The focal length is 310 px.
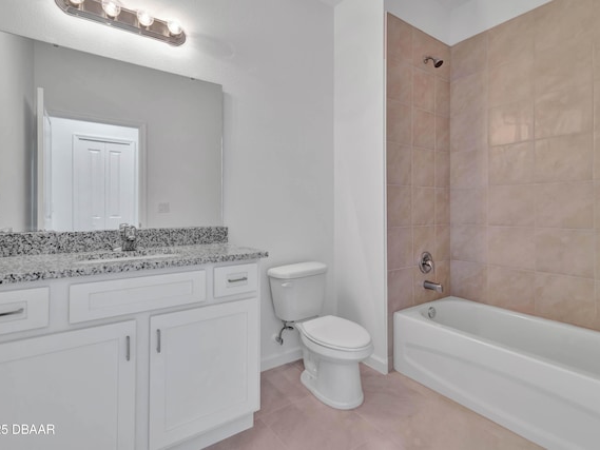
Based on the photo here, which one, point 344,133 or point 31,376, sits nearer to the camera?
point 31,376

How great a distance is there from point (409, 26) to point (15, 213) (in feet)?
8.58

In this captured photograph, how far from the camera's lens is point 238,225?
2.05m

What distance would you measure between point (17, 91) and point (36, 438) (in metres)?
1.47

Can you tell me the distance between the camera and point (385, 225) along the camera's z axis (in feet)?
6.87

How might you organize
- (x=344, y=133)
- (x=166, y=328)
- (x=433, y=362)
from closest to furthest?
(x=166, y=328) < (x=433, y=362) < (x=344, y=133)

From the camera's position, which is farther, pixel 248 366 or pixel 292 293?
pixel 292 293

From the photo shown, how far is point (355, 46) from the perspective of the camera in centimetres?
228

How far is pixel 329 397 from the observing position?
1789 millimetres

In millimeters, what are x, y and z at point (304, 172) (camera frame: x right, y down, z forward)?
(35, -393, 2336)

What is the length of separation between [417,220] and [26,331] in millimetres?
2189

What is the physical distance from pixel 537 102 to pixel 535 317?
1.40 meters

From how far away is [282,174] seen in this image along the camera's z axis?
7.32ft

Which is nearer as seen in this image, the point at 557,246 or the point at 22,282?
the point at 22,282

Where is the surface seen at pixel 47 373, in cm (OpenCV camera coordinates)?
(-86, 51, 109)

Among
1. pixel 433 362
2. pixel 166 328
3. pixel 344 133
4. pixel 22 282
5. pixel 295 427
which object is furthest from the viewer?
pixel 344 133

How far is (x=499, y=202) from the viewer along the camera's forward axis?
2.21 metres

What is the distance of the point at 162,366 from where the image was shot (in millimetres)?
1299

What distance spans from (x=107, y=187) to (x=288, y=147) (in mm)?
1160

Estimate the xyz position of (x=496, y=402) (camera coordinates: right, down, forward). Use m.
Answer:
(1.03, 0.93, 1.61)

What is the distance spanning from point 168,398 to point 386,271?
4.71 ft

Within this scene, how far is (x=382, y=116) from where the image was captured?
2.09 m

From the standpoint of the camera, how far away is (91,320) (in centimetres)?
116
